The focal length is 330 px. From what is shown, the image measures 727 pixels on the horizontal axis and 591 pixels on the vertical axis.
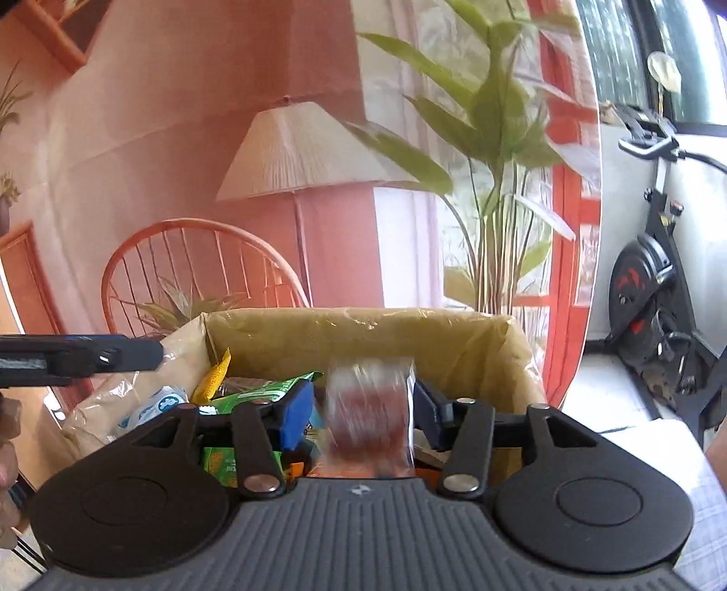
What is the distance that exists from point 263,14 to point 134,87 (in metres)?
0.219

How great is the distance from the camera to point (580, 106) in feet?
1.230

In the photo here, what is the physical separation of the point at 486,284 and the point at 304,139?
329 millimetres

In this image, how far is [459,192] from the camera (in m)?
0.437

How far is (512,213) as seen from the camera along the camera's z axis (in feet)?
1.442

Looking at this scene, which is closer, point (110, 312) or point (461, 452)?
point (461, 452)

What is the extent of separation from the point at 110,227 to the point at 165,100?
0.721 feet

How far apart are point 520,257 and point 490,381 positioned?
0.308 m

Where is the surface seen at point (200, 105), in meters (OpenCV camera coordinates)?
(-0.217, -0.267, 0.375)

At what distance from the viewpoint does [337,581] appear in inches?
1.35

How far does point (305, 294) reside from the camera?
494 millimetres

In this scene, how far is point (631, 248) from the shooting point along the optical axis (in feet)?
3.174

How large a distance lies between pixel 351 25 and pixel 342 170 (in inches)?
8.31

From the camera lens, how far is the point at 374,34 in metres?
0.347

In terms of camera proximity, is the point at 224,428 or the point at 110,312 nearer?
the point at 224,428

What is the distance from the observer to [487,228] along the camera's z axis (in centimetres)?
45.1

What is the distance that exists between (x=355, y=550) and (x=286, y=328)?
10.35 inches

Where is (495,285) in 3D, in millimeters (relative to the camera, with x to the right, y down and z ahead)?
(205, -22, 482)

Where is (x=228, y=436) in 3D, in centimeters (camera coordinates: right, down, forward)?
(-3.5, 3.7, 8.2)

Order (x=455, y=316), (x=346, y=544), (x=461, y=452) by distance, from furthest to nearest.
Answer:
(x=455, y=316)
(x=461, y=452)
(x=346, y=544)

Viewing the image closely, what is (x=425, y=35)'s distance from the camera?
347 mm

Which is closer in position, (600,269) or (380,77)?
(380,77)

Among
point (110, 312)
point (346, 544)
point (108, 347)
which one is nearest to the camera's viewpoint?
point (346, 544)
